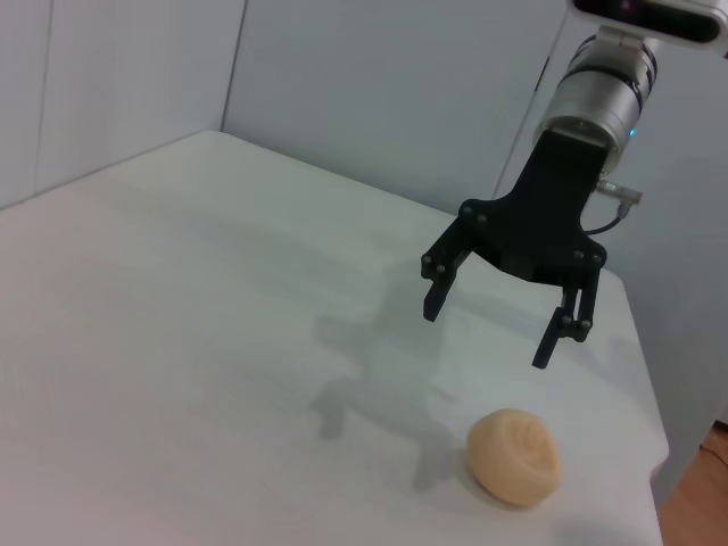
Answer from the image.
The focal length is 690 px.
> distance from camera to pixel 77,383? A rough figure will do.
43 cm
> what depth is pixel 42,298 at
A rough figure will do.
50 cm
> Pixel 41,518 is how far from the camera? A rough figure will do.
34 cm
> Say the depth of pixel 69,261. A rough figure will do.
56 cm
